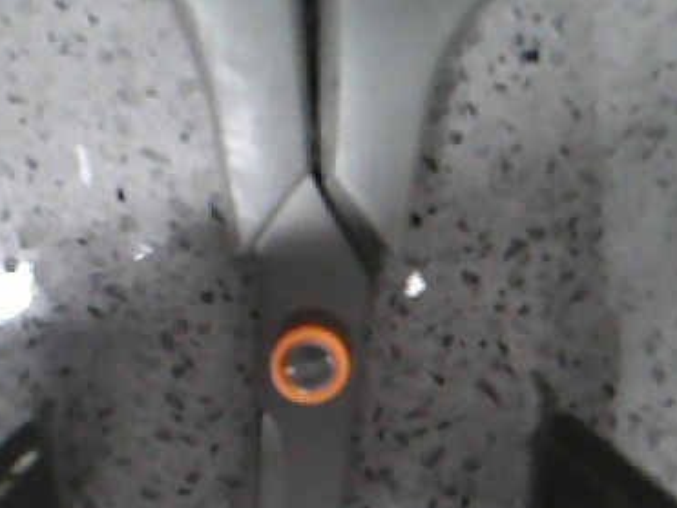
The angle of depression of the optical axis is 78 deg.
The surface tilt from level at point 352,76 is 3 deg.
